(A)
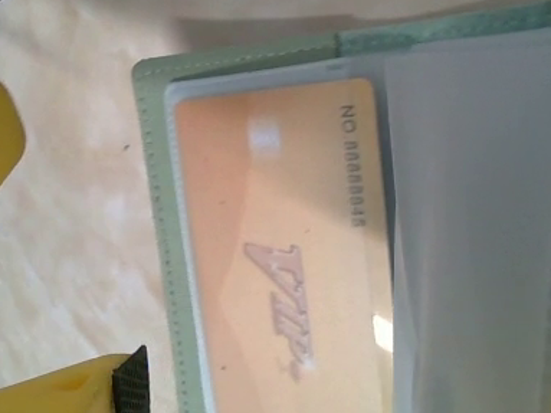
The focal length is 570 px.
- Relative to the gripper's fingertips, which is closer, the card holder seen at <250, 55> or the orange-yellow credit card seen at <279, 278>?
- the orange-yellow credit card
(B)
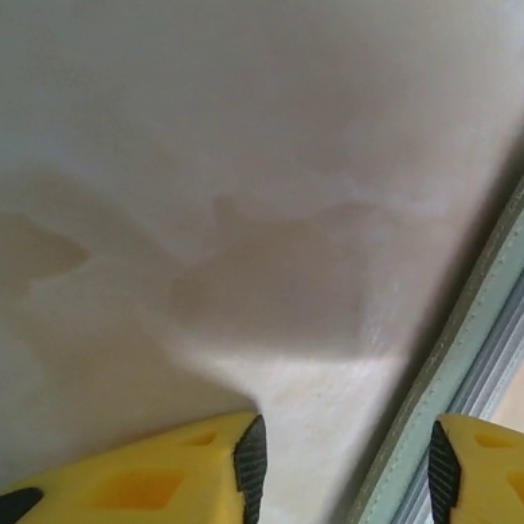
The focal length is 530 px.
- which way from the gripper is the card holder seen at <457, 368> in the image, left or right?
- right
